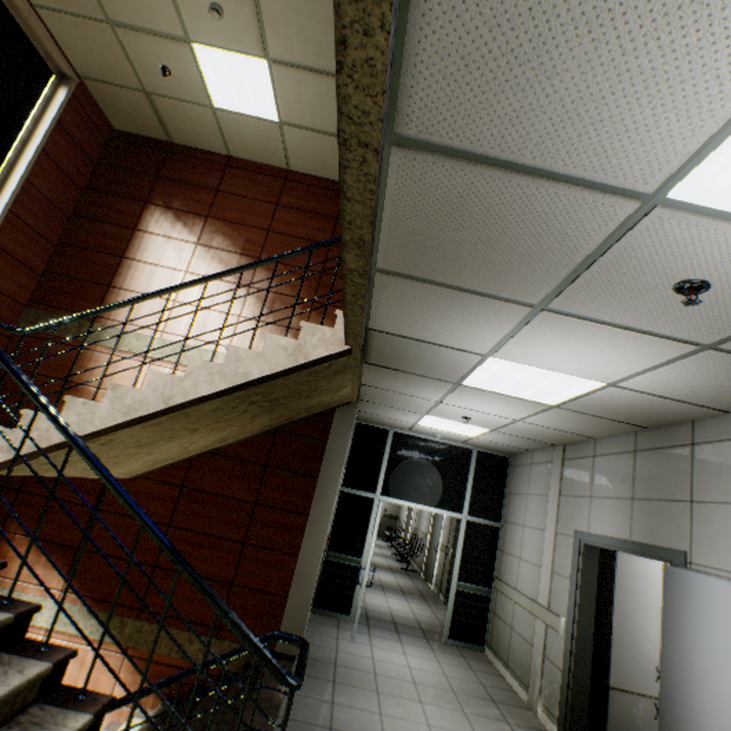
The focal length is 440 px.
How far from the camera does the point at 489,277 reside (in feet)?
7.64

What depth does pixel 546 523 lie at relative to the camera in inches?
243

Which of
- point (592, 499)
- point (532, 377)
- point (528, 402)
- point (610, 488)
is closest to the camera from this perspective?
point (532, 377)

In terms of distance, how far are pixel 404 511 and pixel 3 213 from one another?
742 inches

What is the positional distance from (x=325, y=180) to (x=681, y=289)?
6364 mm

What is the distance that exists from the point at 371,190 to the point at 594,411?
3534 millimetres

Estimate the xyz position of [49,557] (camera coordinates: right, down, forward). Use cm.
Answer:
(-183, 111, 264)

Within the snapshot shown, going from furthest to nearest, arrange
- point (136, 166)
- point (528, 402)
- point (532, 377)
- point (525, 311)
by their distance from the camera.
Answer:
point (136, 166)
point (528, 402)
point (532, 377)
point (525, 311)

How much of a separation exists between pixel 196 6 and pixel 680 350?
6012 millimetres

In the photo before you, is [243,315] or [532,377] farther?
[243,315]

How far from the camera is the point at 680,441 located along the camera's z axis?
13.0 feet

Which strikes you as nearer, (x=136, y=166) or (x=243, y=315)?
(x=243, y=315)

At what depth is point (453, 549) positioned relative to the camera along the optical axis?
35.3ft

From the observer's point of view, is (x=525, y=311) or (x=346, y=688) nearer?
(x=525, y=311)

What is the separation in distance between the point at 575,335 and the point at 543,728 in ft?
16.1

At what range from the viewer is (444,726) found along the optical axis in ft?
15.0

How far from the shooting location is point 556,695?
5048mm

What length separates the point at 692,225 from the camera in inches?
64.1

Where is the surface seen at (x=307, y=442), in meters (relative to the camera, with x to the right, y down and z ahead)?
(-0.80, 1.08, 6.22)

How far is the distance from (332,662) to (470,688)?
182cm

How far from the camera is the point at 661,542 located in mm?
3920

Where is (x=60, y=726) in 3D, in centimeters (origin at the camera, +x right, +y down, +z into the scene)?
(-147, 174, 221)

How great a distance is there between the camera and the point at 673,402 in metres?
3.52
